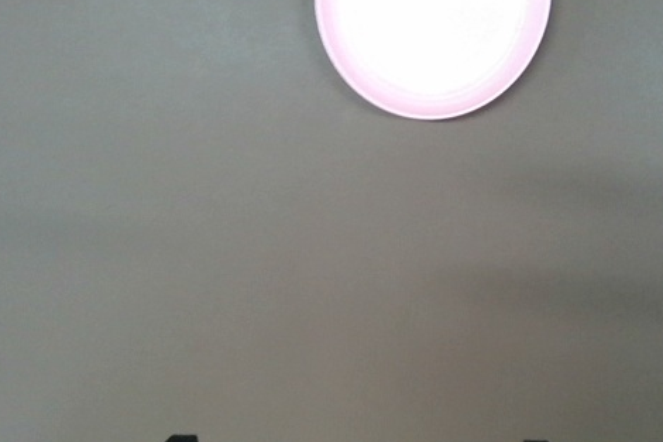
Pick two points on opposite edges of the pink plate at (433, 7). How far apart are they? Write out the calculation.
True size ≈ 19.7 cm
Opposite edges: (318, 19), (548, 19)
Apparent size = 548 − 318 = 230 px
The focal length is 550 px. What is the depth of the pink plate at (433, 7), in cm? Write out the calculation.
Depth = focal length × true size / apparent size = 550 × 19.7 / 230 = 47.1 cm
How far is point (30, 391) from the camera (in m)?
0.627
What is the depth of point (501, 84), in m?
0.483
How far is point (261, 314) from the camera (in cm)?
58.1
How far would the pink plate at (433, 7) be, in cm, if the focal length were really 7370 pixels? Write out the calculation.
Depth = focal length × true size / apparent size = 7370 × 19.7 / 230 = 631.3 cm
